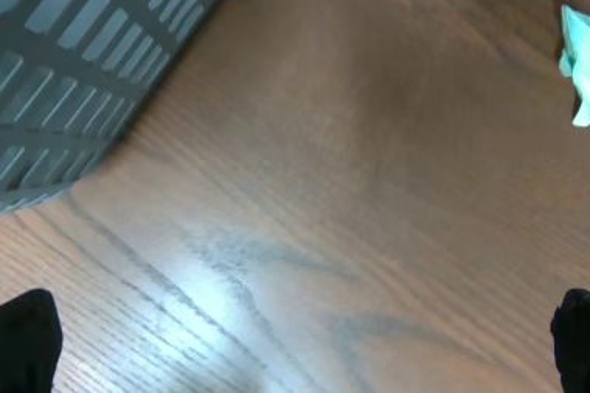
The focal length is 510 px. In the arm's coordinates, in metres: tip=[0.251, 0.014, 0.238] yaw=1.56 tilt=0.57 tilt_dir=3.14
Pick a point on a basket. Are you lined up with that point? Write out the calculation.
Basket: at (34, 47)
Spot straight below the gripper: (300, 234)
Offset right in the picture ≈ -0.091 m
Offset up in the picture ≈ 0.073 m
Picture right, in the arm's axes = (cos(yaw), sin(yaw)) = (cos(1.56), sin(1.56)) = (0.011, 1.000)
Picture up, in the arm's axes = (-sin(yaw), cos(yaw)) = (-1.000, 0.011)
Move = offset right × picture right + offset up × picture up = -0.091 × (0.011, 1.000) + 0.073 × (-1.000, 0.011) = (-0.074, -0.090) m
New position = tip + move = (0.251, 0.014) + (-0.074, -0.090) = (0.177, -0.076) m
Distance to move = √((-0.074)² + (-0.090)²) = 0.117 m
Lined up (within 0.02 m)? 0.117 ≥ 0.02, so no
